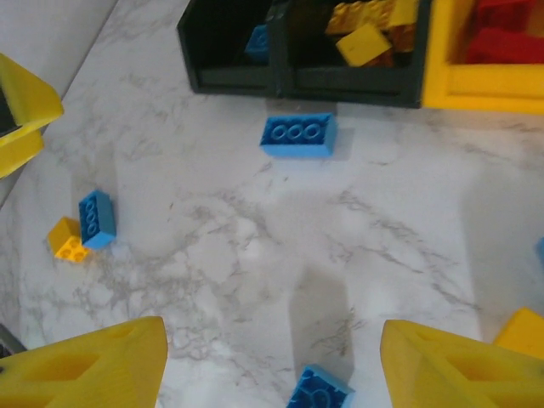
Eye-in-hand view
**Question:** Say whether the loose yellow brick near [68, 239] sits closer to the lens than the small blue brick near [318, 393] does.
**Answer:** Nope.

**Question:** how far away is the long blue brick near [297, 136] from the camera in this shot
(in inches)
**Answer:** 11 inches.

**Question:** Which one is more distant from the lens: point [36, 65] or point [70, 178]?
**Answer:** Point [36, 65].

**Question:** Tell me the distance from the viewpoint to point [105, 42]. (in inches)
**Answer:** 23 inches.

